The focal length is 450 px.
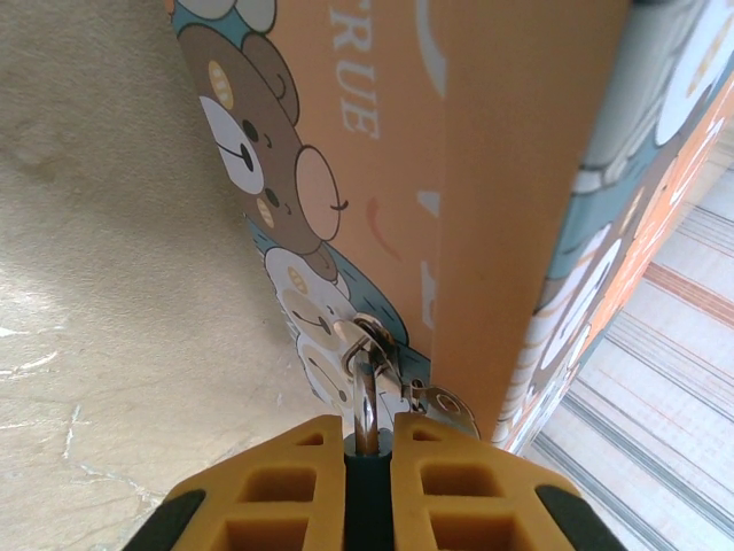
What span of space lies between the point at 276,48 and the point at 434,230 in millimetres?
34

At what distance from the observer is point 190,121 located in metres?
0.105

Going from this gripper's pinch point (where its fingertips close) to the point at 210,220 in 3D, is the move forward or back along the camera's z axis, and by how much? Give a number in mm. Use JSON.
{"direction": "forward", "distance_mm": 31}

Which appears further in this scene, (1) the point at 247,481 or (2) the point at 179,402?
(2) the point at 179,402

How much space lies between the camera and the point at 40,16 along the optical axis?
0.078 meters

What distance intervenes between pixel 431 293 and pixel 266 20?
45 millimetres

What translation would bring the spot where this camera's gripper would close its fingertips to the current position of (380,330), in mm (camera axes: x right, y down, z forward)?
(1, -24, -4)

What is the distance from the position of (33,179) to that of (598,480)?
2.321ft

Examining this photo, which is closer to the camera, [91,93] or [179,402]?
[91,93]

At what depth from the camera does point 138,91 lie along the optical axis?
0.094 m

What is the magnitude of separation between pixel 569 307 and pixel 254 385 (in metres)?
0.142

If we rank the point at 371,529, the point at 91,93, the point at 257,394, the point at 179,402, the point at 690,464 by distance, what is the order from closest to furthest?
the point at 371,529 < the point at 91,93 < the point at 179,402 < the point at 257,394 < the point at 690,464

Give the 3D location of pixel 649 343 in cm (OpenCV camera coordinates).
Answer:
(40.8, 9.7, 63.4)

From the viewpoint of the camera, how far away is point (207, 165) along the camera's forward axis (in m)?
0.114

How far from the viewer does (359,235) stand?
75 millimetres

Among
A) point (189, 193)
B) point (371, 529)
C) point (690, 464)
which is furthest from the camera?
point (690, 464)

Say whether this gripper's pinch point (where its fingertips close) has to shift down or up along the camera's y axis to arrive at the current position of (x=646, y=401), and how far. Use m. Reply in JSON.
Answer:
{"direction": "down", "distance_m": 0.138}

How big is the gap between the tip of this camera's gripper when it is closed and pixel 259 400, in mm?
106

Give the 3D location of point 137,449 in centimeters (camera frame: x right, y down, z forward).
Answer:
(-7.9, 6.1, 15.7)

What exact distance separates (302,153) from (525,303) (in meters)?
0.042

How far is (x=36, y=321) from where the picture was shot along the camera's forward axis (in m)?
0.108

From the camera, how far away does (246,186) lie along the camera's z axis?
3.81 inches

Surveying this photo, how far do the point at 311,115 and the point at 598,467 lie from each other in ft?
2.282

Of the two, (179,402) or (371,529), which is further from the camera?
(179,402)

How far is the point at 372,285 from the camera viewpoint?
0.082 meters

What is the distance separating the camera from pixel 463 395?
0.080 m

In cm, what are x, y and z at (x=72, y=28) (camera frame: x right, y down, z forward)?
(-5.3, -4.5, 8.2)
